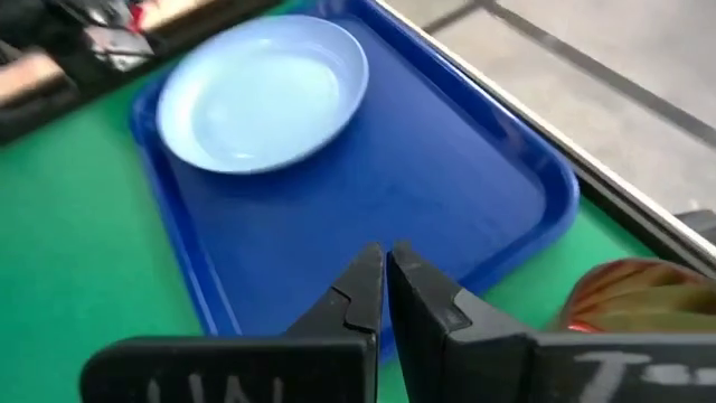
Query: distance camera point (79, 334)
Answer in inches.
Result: 13.2 inches.
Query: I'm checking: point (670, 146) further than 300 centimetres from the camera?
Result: No.
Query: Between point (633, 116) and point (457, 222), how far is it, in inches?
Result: 62.9 inches.
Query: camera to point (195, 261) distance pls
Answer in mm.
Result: 346 millimetres.
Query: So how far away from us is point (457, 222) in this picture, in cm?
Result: 33.5 centimetres.
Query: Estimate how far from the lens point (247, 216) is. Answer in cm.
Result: 36.8 centimetres.
